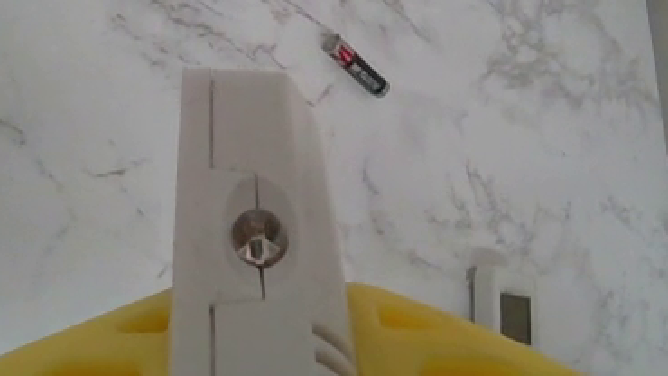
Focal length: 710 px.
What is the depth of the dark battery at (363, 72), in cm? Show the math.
Actual span ≈ 4.2 cm
Edge pixels: (325, 37), (385, 92)
Apparent span = √((385 - 325)² + (92 - 37)²) = 81 px
Distance = focal length · actual span / apparent span = 710 · 4.2 / 81 = 36.8 cm
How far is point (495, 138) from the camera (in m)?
0.450
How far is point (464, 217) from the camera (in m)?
0.405
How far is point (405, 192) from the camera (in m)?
0.367
